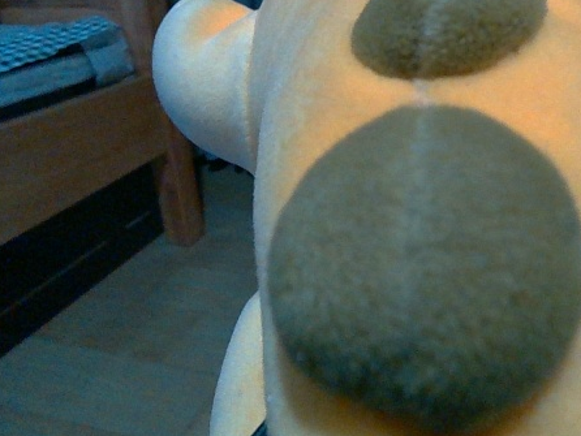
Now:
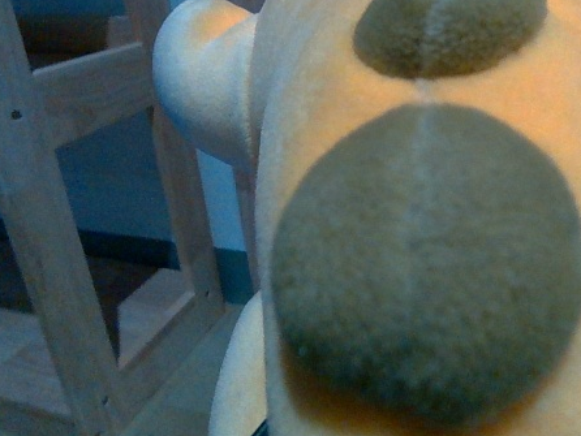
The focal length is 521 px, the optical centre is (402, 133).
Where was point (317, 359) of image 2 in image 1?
on the gripper
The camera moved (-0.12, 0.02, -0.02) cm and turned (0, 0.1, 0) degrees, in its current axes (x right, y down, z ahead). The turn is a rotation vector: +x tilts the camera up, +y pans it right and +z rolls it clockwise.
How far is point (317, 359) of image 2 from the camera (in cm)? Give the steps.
In image 1: it moves with the camera, so can't triangulate
Estimated depth ≈ 6.1 cm
